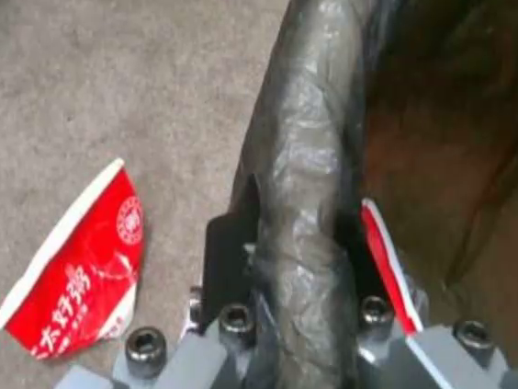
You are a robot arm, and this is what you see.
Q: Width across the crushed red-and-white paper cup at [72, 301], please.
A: 3.9 inches
